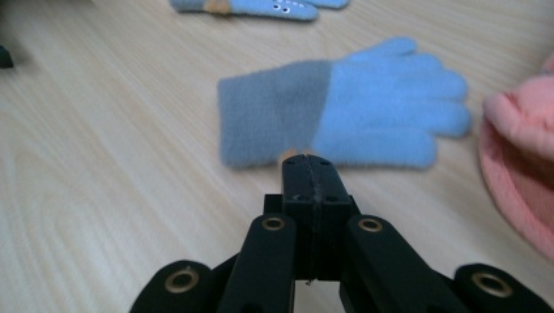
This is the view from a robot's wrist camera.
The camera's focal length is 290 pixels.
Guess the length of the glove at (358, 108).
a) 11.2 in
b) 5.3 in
b
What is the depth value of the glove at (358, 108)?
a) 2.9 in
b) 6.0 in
b
